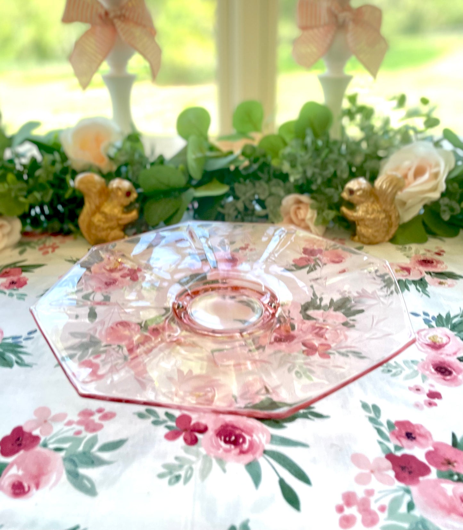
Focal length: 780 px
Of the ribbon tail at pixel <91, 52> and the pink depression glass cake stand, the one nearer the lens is the pink depression glass cake stand.
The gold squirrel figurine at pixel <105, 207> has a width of 5.5 cm.
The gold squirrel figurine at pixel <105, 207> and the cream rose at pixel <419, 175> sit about 32.2 cm from each other.
